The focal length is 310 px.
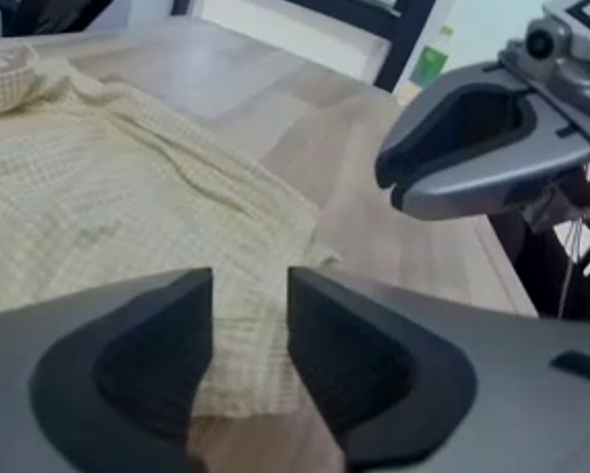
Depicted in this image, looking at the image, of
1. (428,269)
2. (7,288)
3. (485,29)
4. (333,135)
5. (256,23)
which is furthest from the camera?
(256,23)

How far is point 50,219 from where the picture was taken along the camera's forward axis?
13.6 cm

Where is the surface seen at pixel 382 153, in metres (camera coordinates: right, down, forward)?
(0.046, -0.041, 0.157)

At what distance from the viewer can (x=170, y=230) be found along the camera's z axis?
7.23 inches

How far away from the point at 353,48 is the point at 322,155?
0.859 metres

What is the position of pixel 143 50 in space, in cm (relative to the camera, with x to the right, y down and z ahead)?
(-24.6, -28.8, 39.8)

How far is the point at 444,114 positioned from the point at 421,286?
152 mm

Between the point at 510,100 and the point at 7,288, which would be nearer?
the point at 7,288

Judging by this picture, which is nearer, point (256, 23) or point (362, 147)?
point (362, 147)

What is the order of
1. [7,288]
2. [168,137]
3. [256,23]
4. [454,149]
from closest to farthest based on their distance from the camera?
[7,288] → [454,149] → [168,137] → [256,23]

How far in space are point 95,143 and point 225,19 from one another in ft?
3.740

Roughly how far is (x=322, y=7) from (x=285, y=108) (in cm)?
75.9

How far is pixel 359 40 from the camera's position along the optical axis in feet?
3.116

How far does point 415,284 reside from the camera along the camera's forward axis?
266 mm

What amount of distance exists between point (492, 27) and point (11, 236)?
129.2 centimetres

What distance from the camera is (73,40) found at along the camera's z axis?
1.109ft

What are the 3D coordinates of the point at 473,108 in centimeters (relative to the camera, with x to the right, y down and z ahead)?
(11.1, -6.9, 16.8)

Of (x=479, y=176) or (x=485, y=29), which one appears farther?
(x=485, y=29)

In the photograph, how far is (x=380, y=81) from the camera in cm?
98.3

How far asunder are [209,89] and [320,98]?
212mm

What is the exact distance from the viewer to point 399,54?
0.901 metres

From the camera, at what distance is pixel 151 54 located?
1.298 feet

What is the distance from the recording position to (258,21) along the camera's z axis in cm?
99.1
